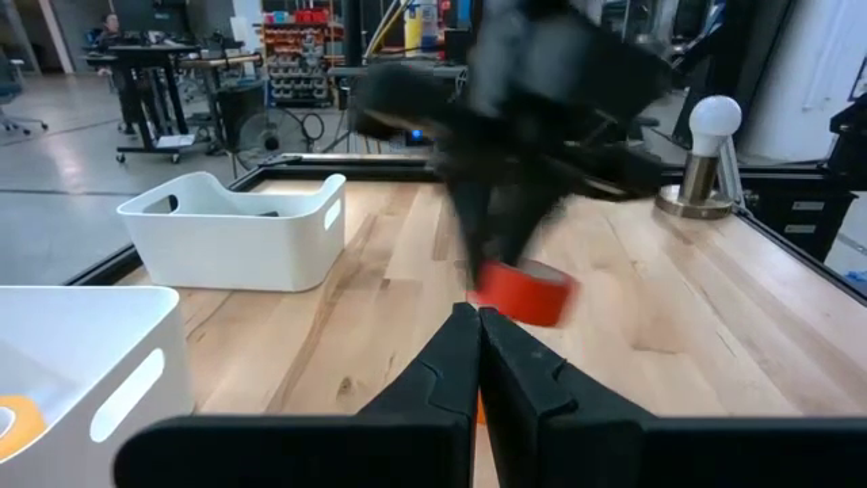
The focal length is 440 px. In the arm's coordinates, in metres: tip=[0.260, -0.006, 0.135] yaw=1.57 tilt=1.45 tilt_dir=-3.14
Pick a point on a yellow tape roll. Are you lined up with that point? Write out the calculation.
Yellow tape roll: at (22, 422)
Spot straight below the gripper: below the image
Error right in the image: about -0.258 m
Error up in the image: about 0.094 m
Image right, in the arm's axes = (cos(yaw), sin(yaw)) = (cos(1.57), sin(1.57)) = (0.001, 1.000)
Image up, in the arm's axes = (-sin(yaw), cos(yaw)) = (-1.000, 0.001)
Move = error right * image right + error up * image up = -0.258 * (0.001, 1.000) + 0.094 * (-1.000, 0.001) = (-0.094, -0.258) m
New position = tip + move = (0.260, -0.006) + (-0.094, -0.258) = (0.166, -0.264) m
Length of the move = sqrt((-0.094)^2 + (-0.258)^2) = 0.275 m
Lined up (within 0.02 m)? 0.275 >= 0.02, so no
